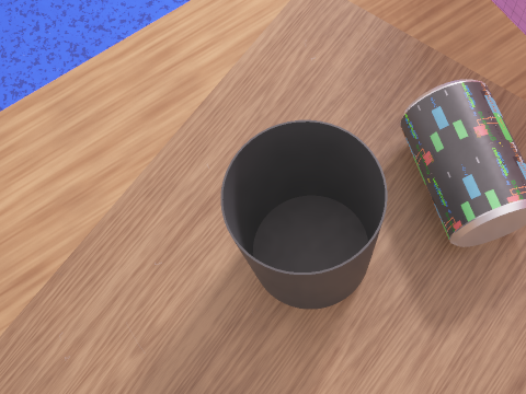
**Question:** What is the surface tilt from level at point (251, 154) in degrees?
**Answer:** 87

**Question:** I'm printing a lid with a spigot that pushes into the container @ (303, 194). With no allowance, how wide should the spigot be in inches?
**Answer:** 4.0

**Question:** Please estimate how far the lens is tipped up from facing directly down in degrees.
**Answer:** 22

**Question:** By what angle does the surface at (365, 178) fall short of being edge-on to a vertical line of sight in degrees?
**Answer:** 3

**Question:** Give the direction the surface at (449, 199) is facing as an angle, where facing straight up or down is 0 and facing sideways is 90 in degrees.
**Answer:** 59

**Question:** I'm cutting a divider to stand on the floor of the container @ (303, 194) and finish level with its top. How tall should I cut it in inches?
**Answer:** 4.6

